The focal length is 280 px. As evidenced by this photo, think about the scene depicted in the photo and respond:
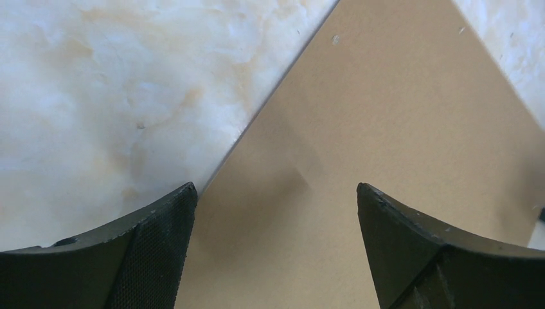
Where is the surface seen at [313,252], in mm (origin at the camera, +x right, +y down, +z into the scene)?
(24, 64, 182)

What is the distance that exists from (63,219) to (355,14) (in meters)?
0.212

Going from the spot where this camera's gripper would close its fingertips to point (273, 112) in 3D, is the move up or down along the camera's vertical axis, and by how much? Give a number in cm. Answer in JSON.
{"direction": "up", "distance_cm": 4.5}

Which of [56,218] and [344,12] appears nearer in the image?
[56,218]

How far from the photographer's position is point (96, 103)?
0.133 metres

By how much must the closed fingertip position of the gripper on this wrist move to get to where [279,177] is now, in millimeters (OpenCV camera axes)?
(1, -5, 23)

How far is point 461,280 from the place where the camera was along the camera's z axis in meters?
0.064

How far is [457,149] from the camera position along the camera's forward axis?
0.241m

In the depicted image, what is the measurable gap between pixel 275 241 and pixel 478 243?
4.68 inches

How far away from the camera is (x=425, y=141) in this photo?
225mm

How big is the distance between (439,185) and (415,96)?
0.078m

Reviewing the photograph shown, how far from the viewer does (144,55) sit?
0.142 metres

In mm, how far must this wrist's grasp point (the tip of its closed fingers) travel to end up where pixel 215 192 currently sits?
35

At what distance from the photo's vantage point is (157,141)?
14.4cm

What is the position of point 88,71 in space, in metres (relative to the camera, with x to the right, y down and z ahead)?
(-0.091, -0.040, 0.132)

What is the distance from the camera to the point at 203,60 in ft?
0.504

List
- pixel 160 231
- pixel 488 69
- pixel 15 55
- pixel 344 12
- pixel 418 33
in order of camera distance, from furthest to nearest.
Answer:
pixel 488 69 → pixel 418 33 → pixel 344 12 → pixel 15 55 → pixel 160 231

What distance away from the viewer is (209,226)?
0.510 ft

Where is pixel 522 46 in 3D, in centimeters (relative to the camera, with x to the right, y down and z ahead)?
(25.0, -11.0, 28.0)

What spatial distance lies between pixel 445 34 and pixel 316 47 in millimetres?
131

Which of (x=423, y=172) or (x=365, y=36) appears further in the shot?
(x=423, y=172)

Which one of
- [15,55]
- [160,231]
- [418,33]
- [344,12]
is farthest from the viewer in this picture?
[418,33]

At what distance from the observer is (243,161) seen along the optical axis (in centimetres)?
16.3

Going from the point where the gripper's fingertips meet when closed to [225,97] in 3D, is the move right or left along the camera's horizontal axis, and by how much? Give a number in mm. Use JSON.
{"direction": "left", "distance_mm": 29}

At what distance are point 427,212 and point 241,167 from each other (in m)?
0.163

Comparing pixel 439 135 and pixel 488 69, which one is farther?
pixel 488 69

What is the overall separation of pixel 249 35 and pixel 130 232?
0.127 m
